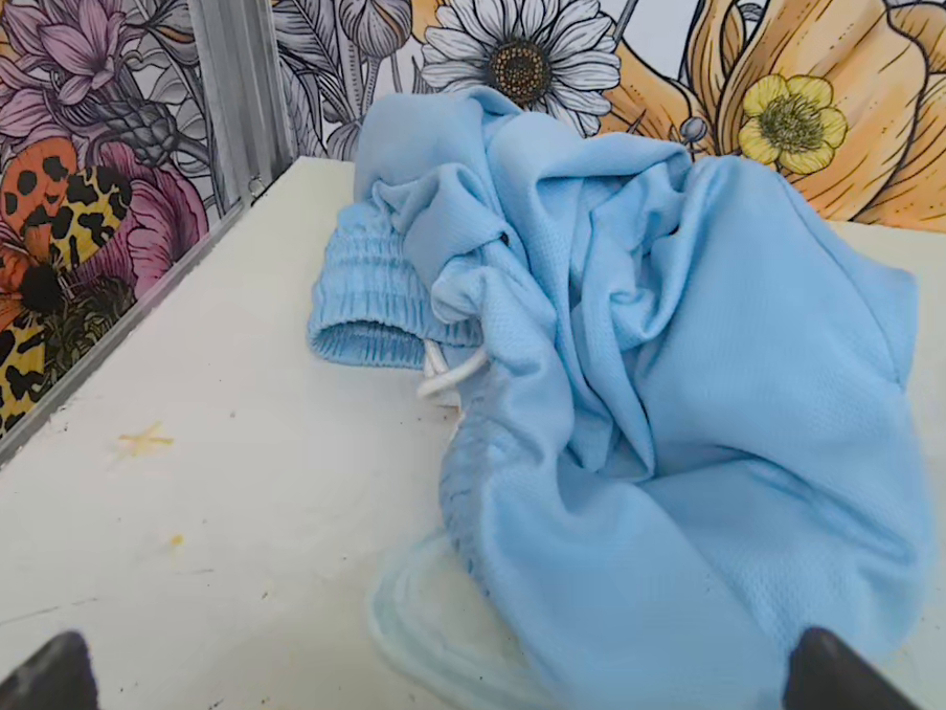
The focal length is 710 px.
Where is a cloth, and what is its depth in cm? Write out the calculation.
Position in the image: (650, 431)
Endpoints: (314, 346), (932, 519)
Size in the image = √((932 - 314)² + (519 - 346)²) = 642 px
Actual size ≈ 24.3 cm
Depth = focal length · actual size / size in the image = 710 · 24.3 / 642 = 26.9 cm
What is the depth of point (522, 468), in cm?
18.2
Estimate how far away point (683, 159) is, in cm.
29.1
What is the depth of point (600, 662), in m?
0.168
